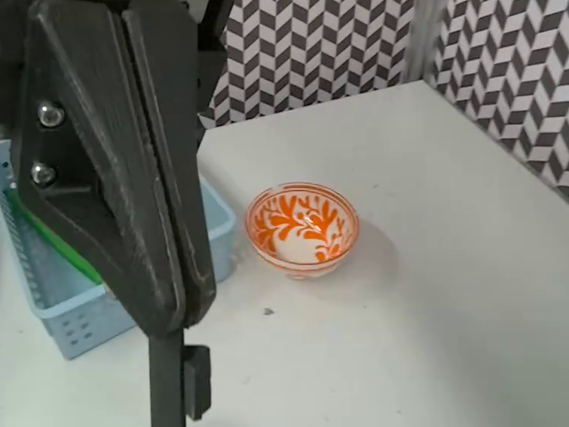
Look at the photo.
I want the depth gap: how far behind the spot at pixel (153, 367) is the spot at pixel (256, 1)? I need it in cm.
Around 56.6 centimetres.
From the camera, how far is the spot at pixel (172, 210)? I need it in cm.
Around 11.8 centimetres.
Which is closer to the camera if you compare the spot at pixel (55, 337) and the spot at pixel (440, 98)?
The spot at pixel (55, 337).
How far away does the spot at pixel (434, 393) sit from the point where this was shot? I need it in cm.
Around 49.1 centimetres.
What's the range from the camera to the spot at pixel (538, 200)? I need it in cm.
Around 68.6 centimetres.
